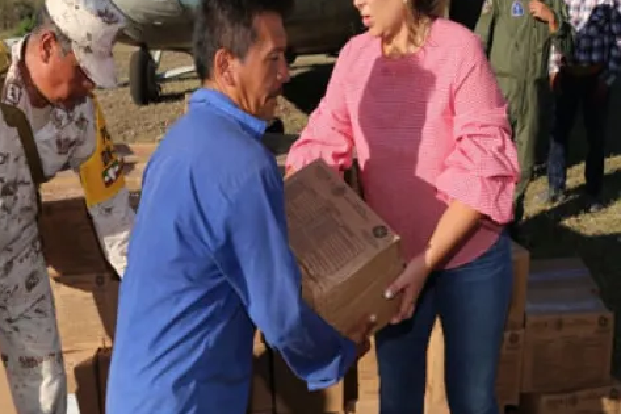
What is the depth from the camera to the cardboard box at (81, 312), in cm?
323.0
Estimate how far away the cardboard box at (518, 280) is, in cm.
306.2
